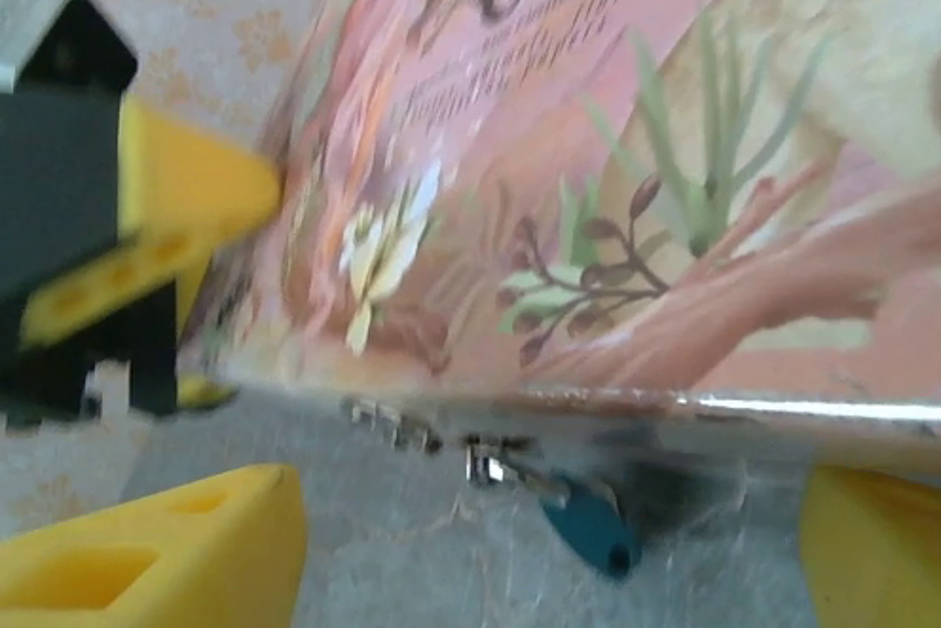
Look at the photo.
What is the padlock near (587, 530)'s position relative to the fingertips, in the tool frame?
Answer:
right: 0.007 m, down: 0.051 m, forward: 0.040 m
